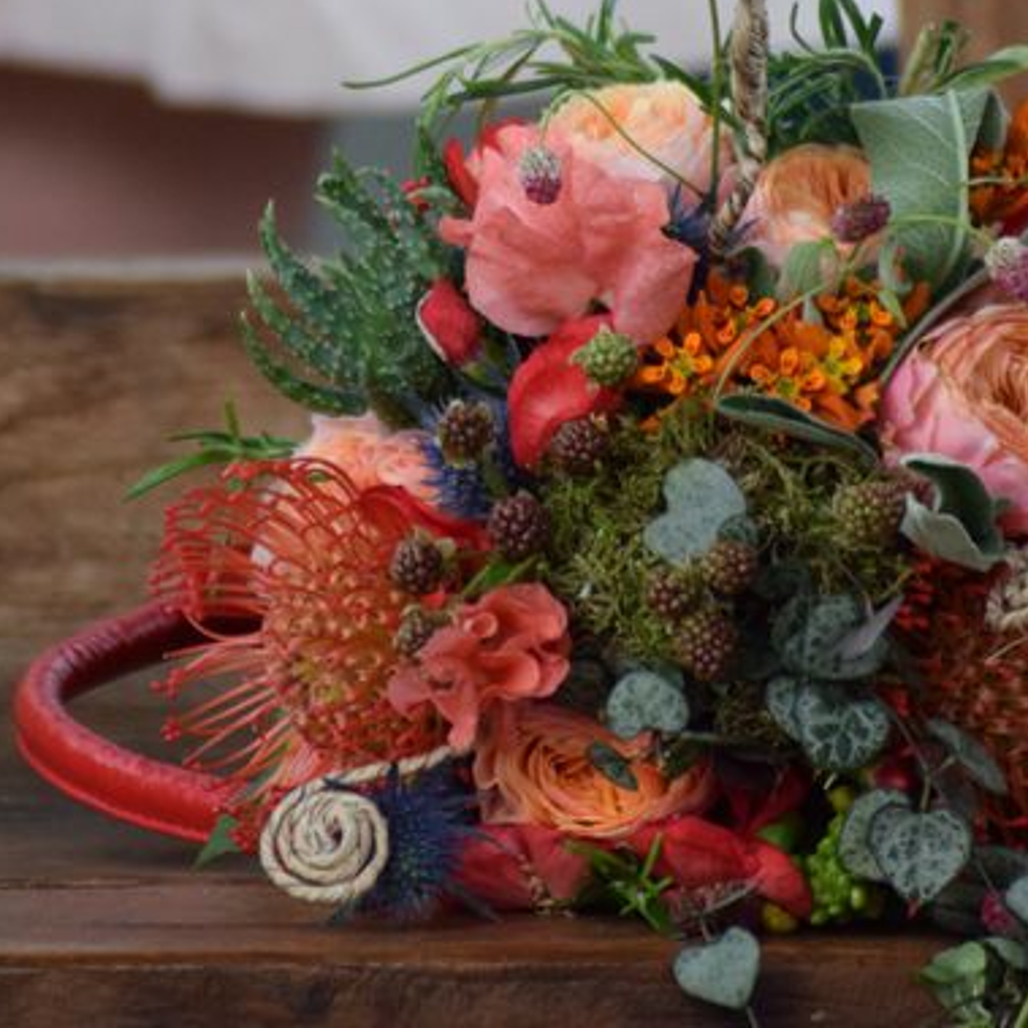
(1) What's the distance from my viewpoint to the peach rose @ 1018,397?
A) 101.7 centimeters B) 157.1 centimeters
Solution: A
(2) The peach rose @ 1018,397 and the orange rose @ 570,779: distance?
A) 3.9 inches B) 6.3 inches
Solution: B
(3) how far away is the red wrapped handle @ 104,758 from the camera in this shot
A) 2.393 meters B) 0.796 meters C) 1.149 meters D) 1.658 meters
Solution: C
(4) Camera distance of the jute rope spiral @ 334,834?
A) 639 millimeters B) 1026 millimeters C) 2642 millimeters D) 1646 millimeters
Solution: B
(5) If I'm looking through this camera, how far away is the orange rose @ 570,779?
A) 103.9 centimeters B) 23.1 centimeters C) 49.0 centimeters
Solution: A
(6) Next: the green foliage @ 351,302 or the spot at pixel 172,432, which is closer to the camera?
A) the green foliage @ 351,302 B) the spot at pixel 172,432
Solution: A
